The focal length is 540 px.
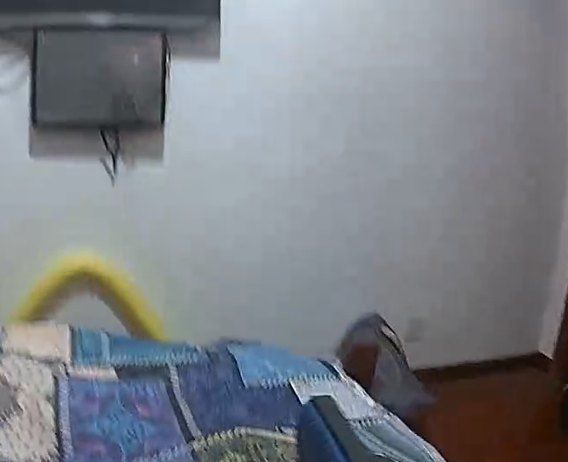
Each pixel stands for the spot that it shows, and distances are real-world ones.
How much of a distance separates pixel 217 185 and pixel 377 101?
66.4 centimetres

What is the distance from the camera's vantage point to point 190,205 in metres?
1.704

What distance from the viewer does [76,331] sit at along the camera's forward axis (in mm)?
996

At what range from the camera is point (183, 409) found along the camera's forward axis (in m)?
0.831

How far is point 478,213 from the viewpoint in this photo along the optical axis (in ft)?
7.055

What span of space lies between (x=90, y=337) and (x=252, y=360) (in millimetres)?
320

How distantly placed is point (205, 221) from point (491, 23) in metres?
1.457

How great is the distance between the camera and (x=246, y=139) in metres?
1.733

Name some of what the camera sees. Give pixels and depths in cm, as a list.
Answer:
- patchwork bedspread (136, 429): 75.5 cm

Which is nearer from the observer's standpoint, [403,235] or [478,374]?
[403,235]

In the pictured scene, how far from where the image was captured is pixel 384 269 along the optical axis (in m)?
2.024

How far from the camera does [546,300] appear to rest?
2.433m

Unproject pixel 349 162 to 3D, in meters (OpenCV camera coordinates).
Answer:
(0.238, -0.240, 1.885)

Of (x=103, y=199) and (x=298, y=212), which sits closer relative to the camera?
(x=103, y=199)

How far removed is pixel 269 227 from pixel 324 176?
0.262m

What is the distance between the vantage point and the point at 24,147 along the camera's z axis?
1.483 meters

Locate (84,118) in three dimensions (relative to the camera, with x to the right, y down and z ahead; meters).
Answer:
(-0.567, -0.335, 1.463)

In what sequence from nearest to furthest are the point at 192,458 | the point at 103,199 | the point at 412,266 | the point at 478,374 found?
the point at 192,458, the point at 103,199, the point at 412,266, the point at 478,374
